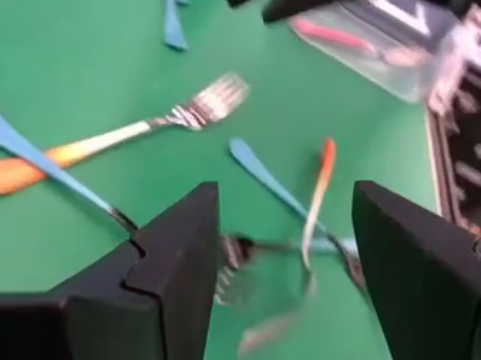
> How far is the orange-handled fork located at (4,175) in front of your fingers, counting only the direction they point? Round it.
13 centimeters
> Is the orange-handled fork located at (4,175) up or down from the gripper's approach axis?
Down
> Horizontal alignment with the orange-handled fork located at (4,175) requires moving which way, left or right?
Left
